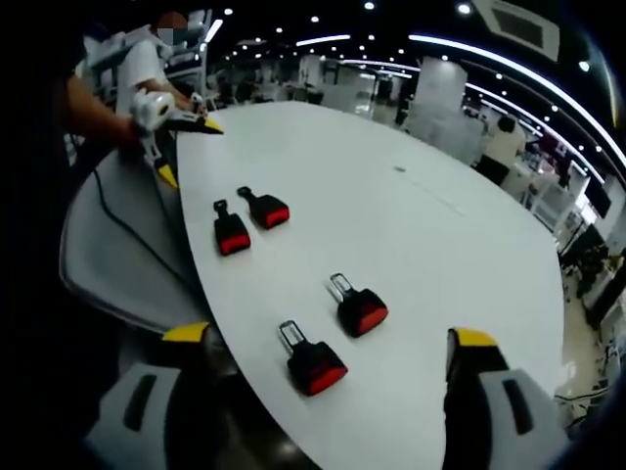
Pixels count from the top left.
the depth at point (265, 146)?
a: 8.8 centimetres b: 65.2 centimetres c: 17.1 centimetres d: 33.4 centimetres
b
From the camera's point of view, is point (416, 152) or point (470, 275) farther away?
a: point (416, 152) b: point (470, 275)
a
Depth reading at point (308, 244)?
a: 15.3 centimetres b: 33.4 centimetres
b
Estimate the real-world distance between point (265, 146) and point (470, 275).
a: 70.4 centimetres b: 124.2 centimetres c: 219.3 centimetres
a
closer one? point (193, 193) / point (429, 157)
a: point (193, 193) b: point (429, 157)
a
